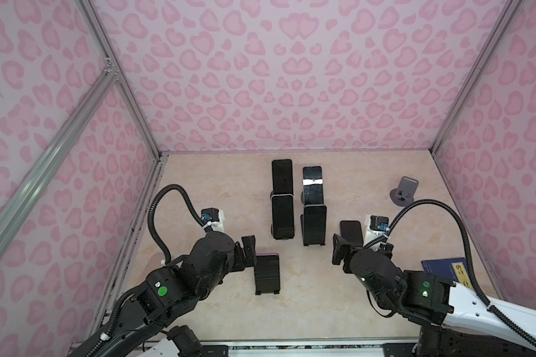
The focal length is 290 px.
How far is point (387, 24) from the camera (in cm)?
88.5
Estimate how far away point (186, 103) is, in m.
1.078
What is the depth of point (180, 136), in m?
1.193
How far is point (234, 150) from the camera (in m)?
1.253
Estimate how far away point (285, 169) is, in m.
0.991
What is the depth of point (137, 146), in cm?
112.2
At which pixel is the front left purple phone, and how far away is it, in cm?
(266, 269), 80.4 cm
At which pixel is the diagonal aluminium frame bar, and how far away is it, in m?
(107, 76), 0.892 m
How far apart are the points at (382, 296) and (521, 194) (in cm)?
62.5
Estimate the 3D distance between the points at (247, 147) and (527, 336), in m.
1.031
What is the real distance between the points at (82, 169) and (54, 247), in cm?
22.0
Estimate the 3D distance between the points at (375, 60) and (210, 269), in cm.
83.4
